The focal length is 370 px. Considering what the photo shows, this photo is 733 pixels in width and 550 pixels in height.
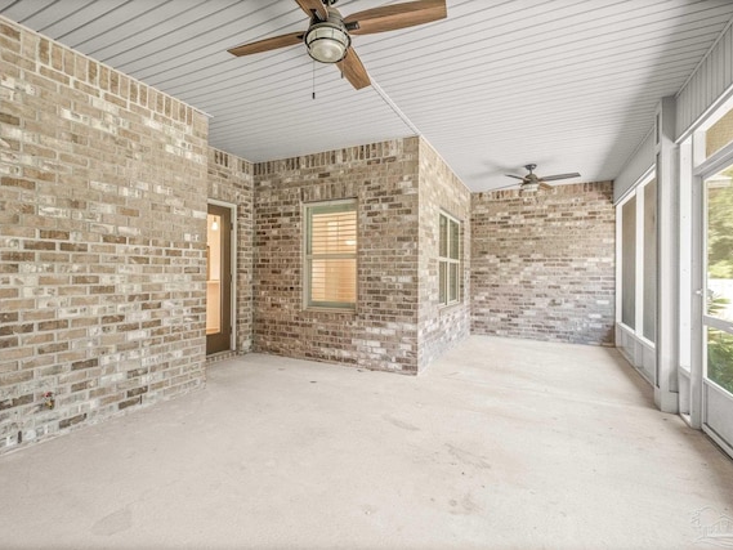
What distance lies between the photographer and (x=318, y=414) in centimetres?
330

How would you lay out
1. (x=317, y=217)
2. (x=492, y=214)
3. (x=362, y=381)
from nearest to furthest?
(x=362, y=381) < (x=317, y=217) < (x=492, y=214)

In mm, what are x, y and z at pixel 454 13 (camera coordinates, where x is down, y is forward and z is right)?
(-1747, 2522, 580)

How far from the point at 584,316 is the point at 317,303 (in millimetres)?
5160

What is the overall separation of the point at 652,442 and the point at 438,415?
1.59 m

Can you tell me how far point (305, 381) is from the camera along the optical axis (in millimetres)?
4292

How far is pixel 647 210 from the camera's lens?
20.0 ft

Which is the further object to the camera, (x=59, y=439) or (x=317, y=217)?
(x=317, y=217)

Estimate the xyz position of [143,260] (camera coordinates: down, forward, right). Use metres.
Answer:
(-0.13, 3.32, -2.05)

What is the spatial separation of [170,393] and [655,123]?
18.6 ft

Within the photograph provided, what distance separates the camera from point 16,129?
252cm

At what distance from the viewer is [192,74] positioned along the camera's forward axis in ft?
10.6

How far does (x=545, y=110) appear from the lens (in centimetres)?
402

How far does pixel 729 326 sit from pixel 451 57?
290 cm

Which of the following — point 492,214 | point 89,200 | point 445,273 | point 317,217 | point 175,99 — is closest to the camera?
point 89,200

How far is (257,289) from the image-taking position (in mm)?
5775

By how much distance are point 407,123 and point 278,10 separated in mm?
2186

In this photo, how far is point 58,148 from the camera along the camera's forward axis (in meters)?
2.75

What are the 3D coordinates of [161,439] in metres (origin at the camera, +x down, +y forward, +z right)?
(1.23, 2.71, -1.53)

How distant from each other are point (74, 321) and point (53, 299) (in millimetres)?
226

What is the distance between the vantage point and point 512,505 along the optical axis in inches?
81.4

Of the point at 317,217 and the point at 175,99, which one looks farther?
the point at 317,217

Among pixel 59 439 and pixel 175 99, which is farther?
pixel 175 99
